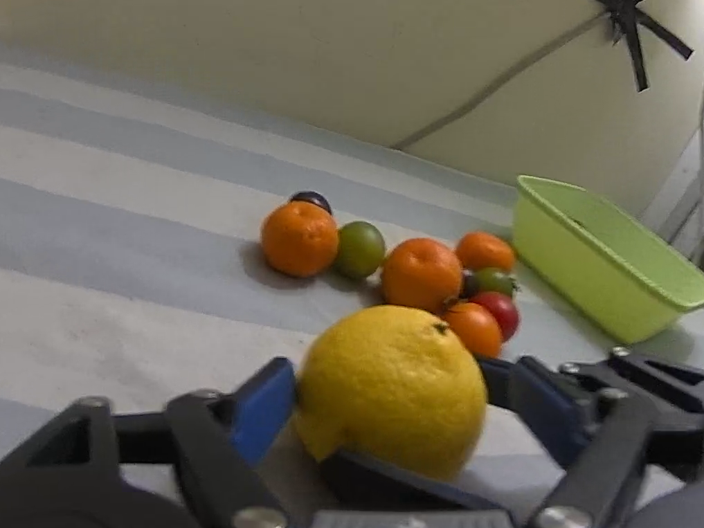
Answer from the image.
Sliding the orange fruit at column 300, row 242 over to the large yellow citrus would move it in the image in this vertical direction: down.
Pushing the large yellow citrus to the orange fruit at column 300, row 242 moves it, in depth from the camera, farther
